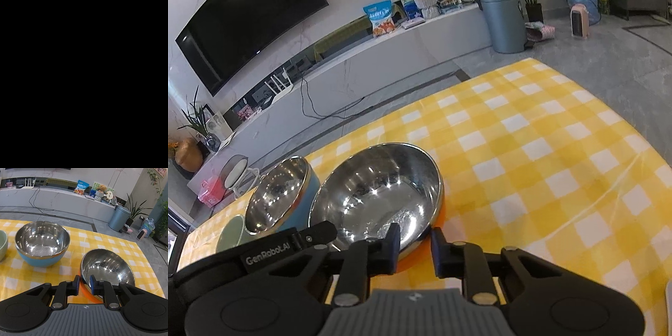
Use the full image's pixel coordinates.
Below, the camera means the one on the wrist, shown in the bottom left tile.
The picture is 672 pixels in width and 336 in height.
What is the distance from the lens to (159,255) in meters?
1.480

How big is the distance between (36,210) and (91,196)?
870 millimetres

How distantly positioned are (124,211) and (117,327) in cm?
142.9

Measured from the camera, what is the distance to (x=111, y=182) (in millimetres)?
1242

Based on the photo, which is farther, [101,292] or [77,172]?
[77,172]

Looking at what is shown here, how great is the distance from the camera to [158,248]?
176.1 centimetres

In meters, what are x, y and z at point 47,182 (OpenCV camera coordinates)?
(-0.585, -1.096, 1.154)

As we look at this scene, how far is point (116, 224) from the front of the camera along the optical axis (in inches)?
54.02

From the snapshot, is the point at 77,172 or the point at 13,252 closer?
the point at 13,252

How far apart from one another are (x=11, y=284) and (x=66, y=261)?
5.81 inches

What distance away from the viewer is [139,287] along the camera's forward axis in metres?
0.256

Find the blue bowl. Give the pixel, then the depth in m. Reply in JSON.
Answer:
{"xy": [42, 244], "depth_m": 0.214}

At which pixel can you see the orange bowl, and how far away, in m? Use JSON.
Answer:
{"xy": [108, 270], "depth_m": 0.204}

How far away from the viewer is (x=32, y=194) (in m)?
1.042

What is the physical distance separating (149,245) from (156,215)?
901 millimetres

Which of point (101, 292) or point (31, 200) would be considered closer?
point (101, 292)

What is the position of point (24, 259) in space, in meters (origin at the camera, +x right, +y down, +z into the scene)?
(-0.118, 0.015, 0.166)

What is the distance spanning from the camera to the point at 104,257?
206 mm

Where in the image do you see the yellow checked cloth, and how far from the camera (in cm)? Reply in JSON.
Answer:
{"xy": [27, 277], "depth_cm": 17.7}

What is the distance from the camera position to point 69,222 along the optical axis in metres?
1.165
